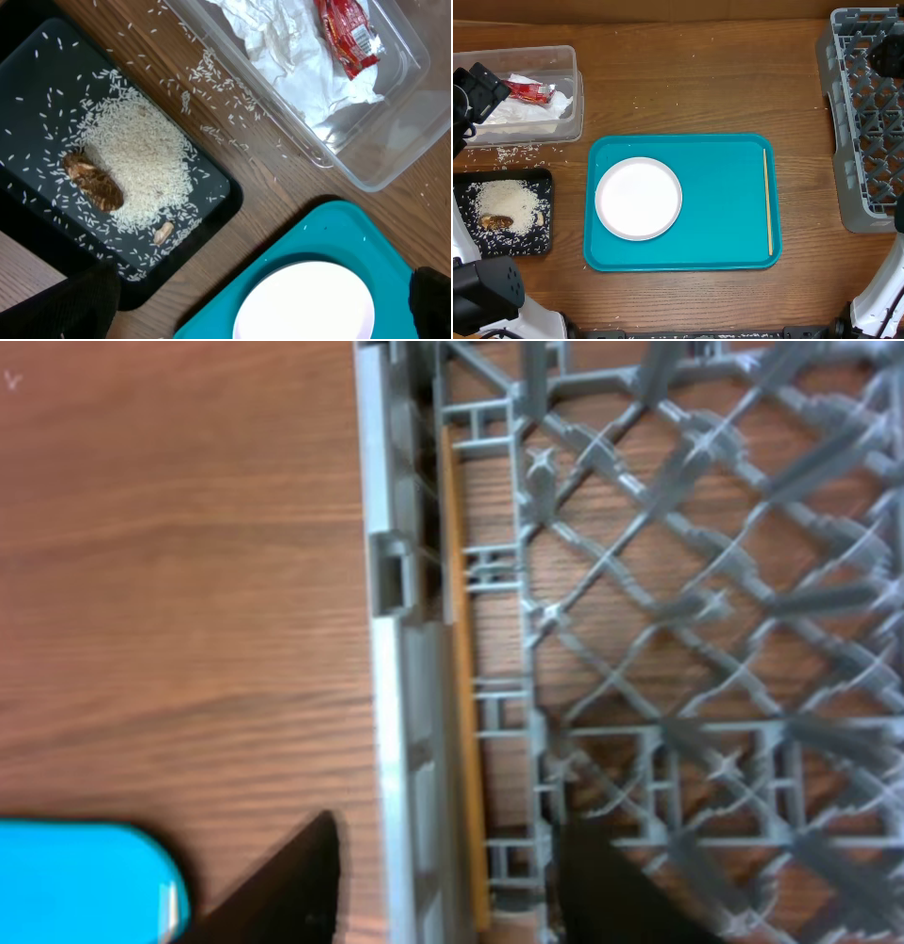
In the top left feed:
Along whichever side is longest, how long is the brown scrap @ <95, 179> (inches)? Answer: I make the brown scrap @ <95, 179> about 2.9 in.
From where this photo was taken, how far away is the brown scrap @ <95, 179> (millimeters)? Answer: It's 301 mm away.
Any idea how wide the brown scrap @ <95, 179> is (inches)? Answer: That'd be about 1.1 in.
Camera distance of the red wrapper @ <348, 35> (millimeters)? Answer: Maybe 312 mm.
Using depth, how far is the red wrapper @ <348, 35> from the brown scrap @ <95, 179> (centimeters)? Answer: Just about 29.5 cm.
